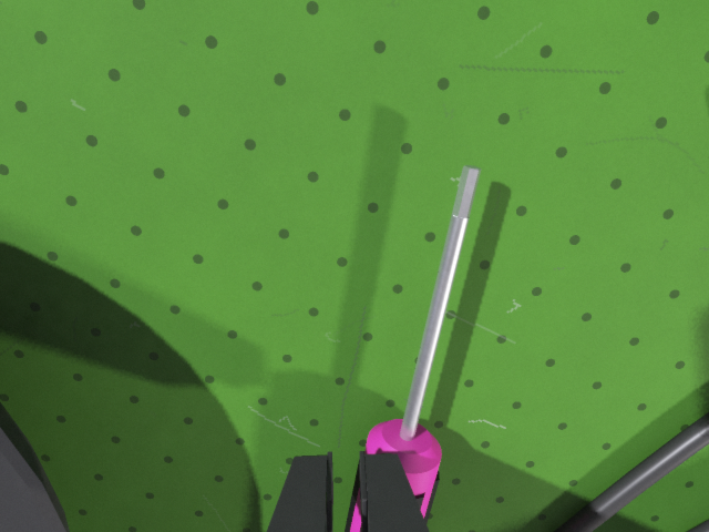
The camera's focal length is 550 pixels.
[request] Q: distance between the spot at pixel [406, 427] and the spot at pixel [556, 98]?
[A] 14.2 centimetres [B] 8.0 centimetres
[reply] B
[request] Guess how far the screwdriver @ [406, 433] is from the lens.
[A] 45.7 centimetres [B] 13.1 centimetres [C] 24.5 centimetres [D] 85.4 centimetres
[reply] B
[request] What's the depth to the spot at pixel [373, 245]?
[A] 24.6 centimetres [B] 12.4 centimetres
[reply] B
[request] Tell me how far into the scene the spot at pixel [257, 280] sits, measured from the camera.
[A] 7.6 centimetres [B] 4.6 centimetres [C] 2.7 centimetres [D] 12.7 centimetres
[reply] D
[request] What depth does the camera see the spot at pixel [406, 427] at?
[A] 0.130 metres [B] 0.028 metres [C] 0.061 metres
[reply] A
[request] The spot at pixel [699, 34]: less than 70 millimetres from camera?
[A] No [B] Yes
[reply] A
